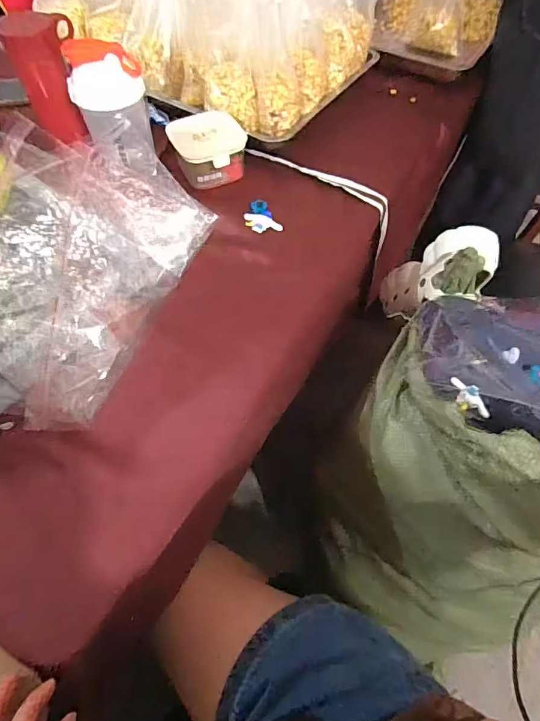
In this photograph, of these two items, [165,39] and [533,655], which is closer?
[165,39]

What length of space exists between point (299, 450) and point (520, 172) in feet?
2.818

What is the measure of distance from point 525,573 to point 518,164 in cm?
84.8

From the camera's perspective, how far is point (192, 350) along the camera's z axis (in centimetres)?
55.2

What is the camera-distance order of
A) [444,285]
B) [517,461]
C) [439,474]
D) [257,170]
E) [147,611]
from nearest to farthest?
[517,461], [147,611], [439,474], [444,285], [257,170]

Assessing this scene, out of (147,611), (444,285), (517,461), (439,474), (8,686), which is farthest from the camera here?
(444,285)

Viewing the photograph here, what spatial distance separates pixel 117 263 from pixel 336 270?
11.86 inches

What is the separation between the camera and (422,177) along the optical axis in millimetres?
848

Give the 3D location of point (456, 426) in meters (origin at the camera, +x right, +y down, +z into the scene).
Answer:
(0.210, 0.073, 0.486)

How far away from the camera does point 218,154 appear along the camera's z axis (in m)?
0.676

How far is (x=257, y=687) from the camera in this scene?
18.89 inches

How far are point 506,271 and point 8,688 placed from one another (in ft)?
4.188

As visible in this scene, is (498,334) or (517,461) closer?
(517,461)

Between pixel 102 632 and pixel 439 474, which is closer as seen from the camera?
pixel 102 632

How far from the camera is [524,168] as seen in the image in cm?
95.2

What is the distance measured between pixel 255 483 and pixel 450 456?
716mm

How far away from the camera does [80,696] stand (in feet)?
1.378

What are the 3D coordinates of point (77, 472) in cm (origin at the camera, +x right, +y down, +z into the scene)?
(-20.2, 11.7, 49.0)

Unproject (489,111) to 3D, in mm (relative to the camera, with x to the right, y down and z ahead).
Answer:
(483, -547, 915)

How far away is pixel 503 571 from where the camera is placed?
53.7 cm

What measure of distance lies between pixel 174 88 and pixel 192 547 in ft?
2.601

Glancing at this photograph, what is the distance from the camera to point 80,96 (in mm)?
621

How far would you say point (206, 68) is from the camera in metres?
0.731
